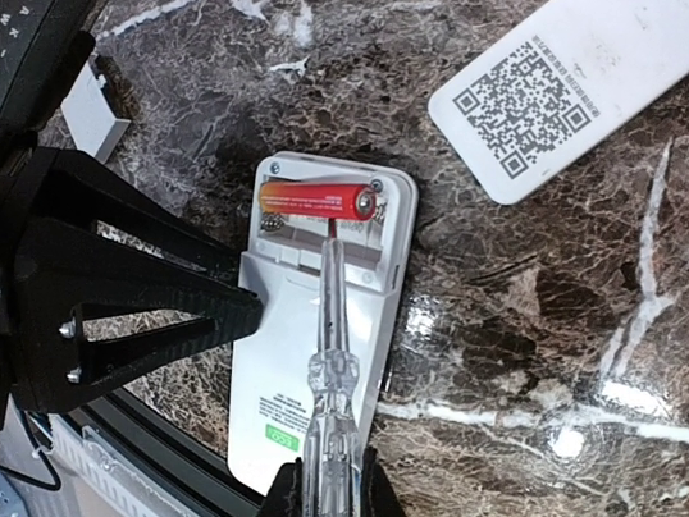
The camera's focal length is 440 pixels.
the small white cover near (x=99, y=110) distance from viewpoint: 182 millimetres
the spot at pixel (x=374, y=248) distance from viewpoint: 127 millimetres
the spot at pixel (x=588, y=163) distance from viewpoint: 110 millimetres
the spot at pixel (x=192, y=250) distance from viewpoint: 142 millimetres
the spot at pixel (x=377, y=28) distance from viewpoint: 129 millimetres
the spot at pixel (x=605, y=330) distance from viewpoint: 114 millimetres
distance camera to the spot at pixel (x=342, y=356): 99 millimetres
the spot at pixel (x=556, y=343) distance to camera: 121 millimetres
